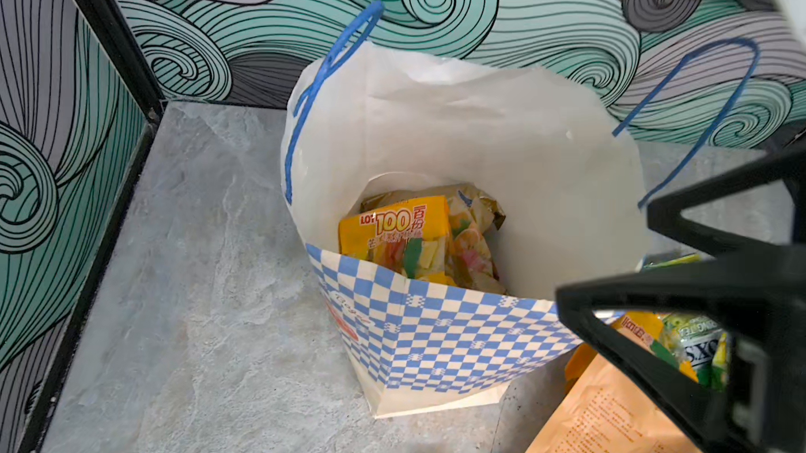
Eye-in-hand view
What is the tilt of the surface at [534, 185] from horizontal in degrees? 89°
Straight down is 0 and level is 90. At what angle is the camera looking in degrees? 34°
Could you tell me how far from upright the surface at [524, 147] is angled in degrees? 5°
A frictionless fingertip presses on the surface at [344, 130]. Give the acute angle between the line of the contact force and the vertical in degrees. 84°
